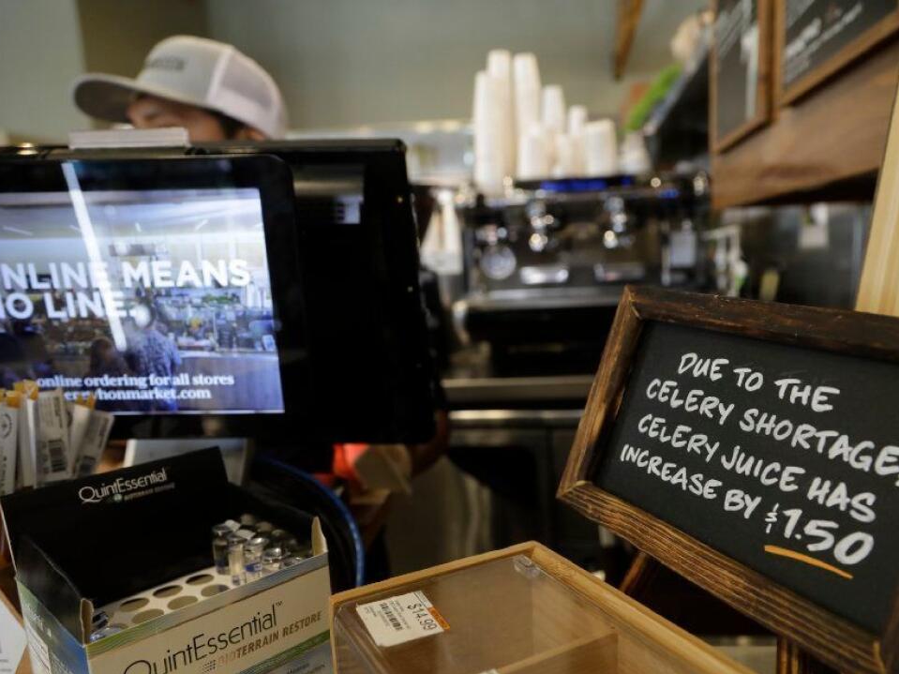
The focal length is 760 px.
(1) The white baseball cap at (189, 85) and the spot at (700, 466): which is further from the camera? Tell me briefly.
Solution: Looks like the white baseball cap at (189, 85).
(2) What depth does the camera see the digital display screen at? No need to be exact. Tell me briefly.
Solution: 18 in, roughly.
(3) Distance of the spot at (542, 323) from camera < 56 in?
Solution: Yes.
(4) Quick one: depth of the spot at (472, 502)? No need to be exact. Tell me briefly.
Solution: Approximately 46 in.
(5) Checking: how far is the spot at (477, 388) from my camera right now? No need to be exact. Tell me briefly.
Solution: Its depth is about 43 in.
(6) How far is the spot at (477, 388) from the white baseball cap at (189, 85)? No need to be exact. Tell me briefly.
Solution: Straight line: 21 in.
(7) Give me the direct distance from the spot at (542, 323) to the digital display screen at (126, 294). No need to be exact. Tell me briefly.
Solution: approx 26 in
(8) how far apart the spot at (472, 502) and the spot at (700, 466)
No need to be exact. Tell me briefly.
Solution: That's roughly 34 in.
